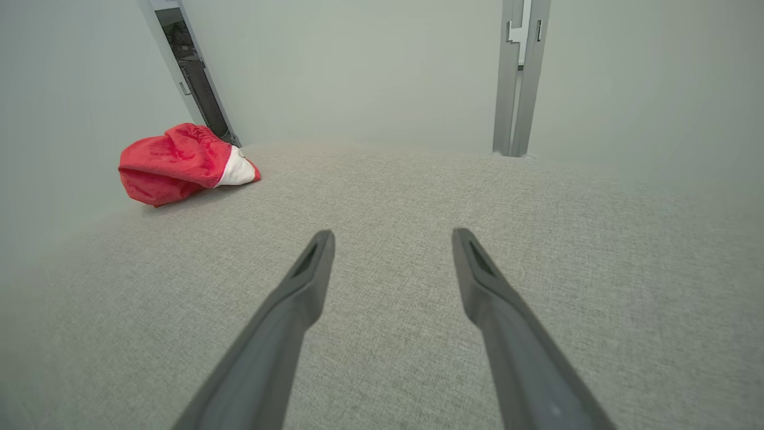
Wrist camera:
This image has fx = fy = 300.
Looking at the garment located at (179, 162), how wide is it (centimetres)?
About 10.2 centimetres.

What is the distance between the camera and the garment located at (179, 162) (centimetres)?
About 36.9 centimetres.

